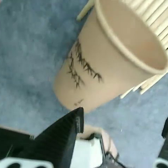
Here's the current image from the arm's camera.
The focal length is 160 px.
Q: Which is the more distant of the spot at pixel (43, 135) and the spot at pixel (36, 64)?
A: the spot at pixel (36, 64)
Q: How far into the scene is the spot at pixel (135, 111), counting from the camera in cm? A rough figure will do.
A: roughly 23 cm
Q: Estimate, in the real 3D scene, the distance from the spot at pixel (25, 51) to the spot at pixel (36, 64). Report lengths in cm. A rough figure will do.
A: roughly 2 cm
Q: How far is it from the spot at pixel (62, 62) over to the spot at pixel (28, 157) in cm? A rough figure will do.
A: roughly 12 cm
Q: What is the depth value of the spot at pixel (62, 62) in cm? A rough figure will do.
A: roughly 19 cm
